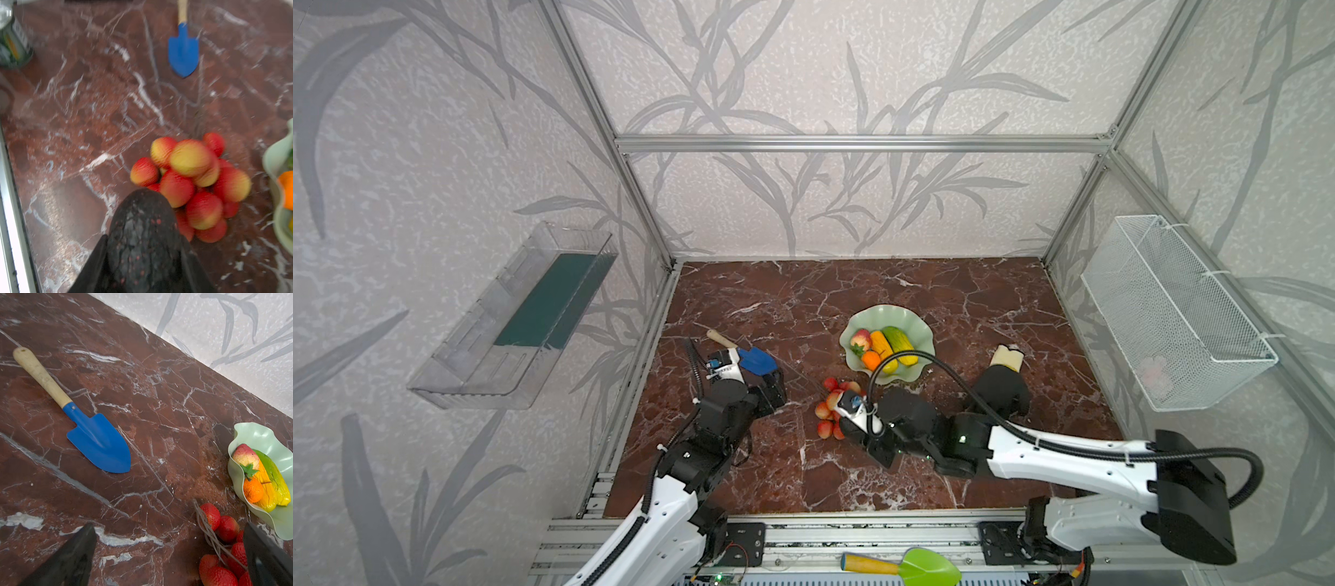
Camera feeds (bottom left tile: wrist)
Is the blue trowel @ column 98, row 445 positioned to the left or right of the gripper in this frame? Left, I think.
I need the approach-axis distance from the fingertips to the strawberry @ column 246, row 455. I'd say 19.6 cm.
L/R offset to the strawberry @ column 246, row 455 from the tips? Close to 14.6 cm right.
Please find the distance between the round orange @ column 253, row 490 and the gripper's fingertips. I'd put it at 26.2 cm.
